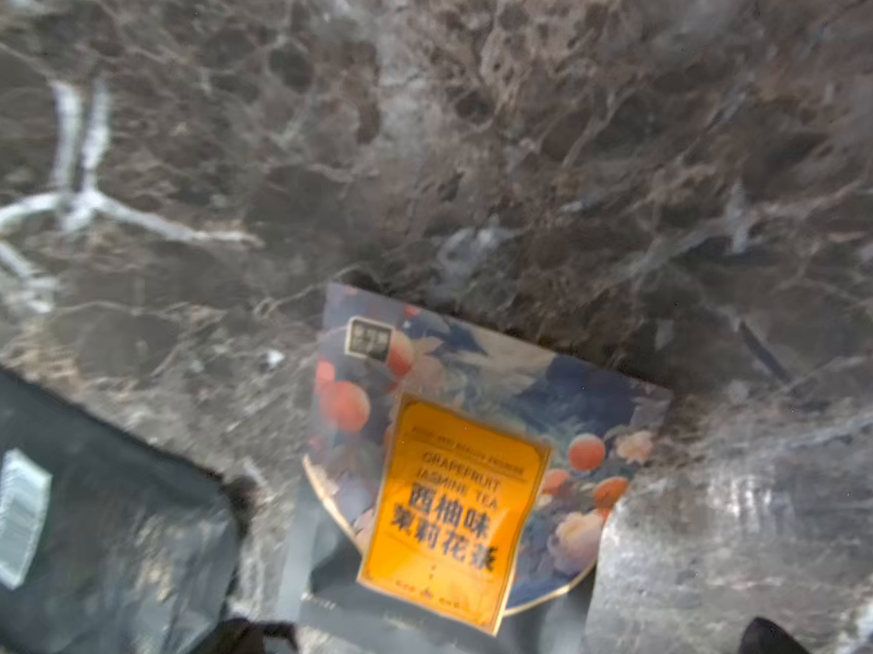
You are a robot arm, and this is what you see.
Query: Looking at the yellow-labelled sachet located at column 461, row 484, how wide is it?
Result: roughly 0.037 m
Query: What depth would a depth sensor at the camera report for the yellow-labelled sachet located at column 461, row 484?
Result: It's 0.122 m away.
